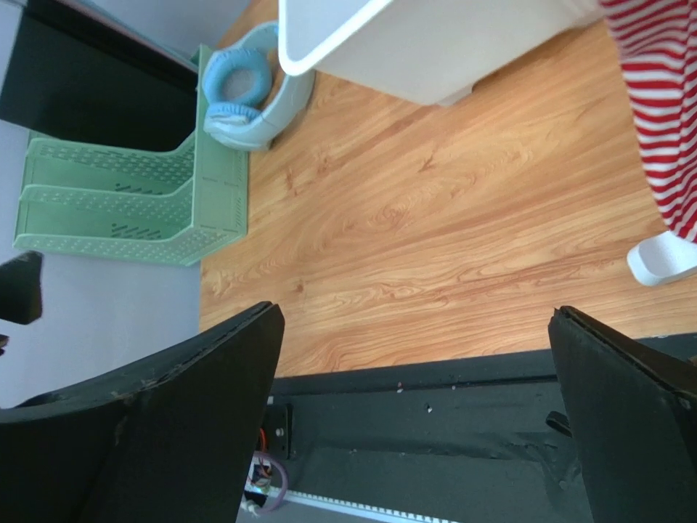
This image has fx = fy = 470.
The basket near (120, 204) lands on which side, left or right, if the image is flipped top-to-bottom?
left
To move the basket near (120, 204) toward the middle of the image, do I slide it right or left?
right
